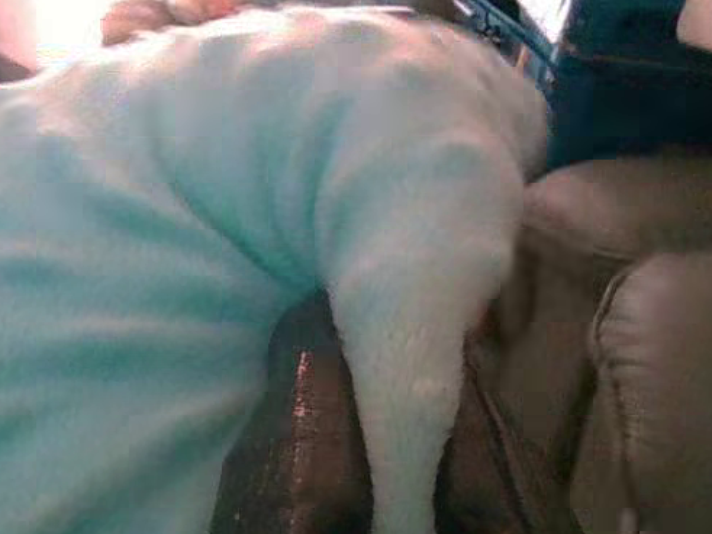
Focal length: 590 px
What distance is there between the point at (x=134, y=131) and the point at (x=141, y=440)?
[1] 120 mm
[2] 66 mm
[2]
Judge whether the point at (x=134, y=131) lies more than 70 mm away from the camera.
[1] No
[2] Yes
[2]
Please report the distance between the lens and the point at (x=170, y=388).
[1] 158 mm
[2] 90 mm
[2]
